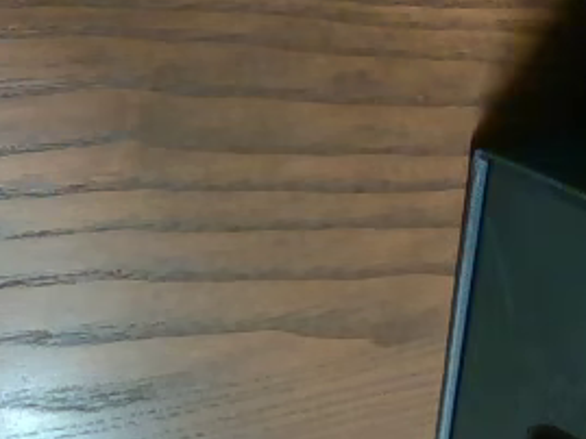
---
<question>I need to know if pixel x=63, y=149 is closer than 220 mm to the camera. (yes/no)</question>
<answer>yes</answer>
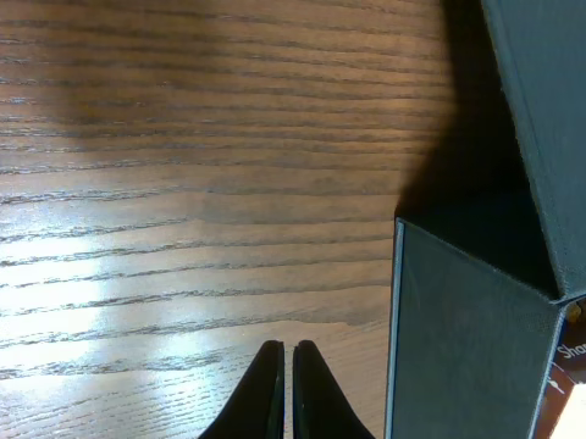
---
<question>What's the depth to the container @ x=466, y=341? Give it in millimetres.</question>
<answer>about 164 mm</answer>
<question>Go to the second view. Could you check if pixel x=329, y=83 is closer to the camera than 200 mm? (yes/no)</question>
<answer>yes</answer>
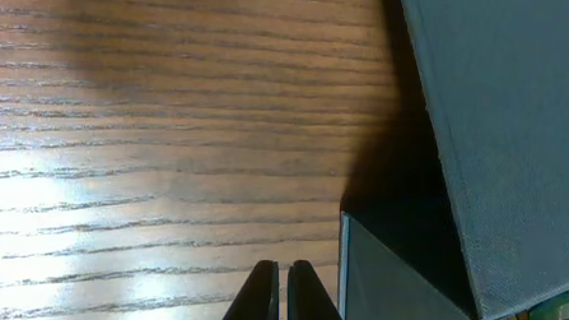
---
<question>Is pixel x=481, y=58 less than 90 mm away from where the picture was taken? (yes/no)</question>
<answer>no</answer>
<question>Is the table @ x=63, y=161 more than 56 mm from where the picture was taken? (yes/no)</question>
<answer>yes</answer>
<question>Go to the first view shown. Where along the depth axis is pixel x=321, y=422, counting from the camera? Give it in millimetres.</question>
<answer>about 211 mm</answer>
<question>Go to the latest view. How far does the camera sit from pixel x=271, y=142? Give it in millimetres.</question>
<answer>about 169 mm</answer>
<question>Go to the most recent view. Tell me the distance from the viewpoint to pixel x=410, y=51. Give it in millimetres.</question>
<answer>about 180 mm</answer>
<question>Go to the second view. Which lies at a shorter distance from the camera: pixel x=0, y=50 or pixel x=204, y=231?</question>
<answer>pixel x=0, y=50</answer>
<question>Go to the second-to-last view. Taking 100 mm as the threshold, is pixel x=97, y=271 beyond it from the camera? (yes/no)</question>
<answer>yes</answer>
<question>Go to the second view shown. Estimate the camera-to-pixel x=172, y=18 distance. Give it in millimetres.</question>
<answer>about 124 mm</answer>
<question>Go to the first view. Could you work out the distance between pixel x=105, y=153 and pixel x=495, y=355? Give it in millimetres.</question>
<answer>about 123 mm</answer>
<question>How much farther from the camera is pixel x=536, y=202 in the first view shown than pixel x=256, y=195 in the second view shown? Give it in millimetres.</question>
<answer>24 mm</answer>
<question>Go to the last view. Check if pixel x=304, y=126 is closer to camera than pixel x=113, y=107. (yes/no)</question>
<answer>no</answer>
